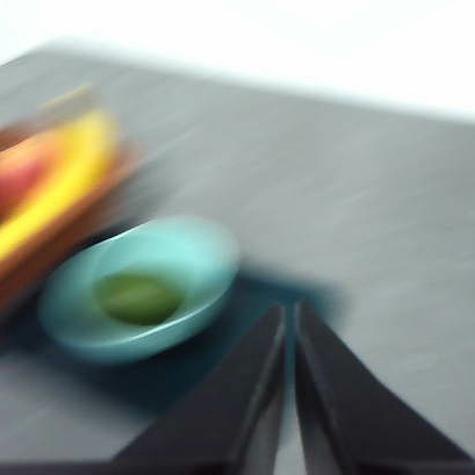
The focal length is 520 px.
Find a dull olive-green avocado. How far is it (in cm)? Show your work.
Location: (144, 300)
Opposite edges: (96, 296), (182, 301)
Apparent span = sqrt((182 - 96)^2 + (301 - 296)^2) = 86 px
Physical span ≈ 7.0 cm
Distance = focal length * physical span / apparent span = 520 * 7.0 / 86 = 42.3 cm
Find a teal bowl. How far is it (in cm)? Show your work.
Location: (188, 249)
Opposite edges: (47, 332), (237, 251)
Apparent span = sqrt((237 - 47)^2 + (332 - 251)^2) = 207 px
Physical span ≈ 18.0 cm
Distance = focal length * physical span / apparent span = 520 * 18.0 / 207 = 45.2 cm
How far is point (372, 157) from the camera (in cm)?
64.0
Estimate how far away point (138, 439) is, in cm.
7.2
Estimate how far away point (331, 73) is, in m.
0.75
